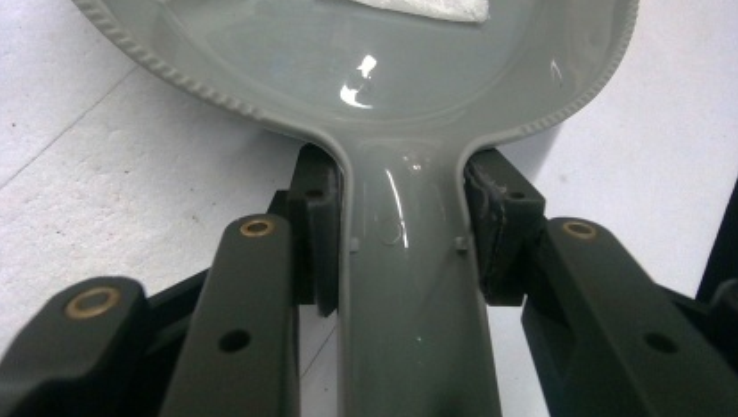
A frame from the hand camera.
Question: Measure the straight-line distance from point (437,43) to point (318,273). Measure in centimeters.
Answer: 9.1 cm

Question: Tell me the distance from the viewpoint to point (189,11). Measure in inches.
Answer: 4.4 in

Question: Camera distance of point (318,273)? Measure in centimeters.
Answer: 8.2 cm

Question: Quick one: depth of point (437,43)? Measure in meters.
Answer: 0.130 m

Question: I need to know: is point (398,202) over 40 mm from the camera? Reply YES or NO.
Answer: YES

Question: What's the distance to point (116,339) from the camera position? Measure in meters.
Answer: 0.051 m

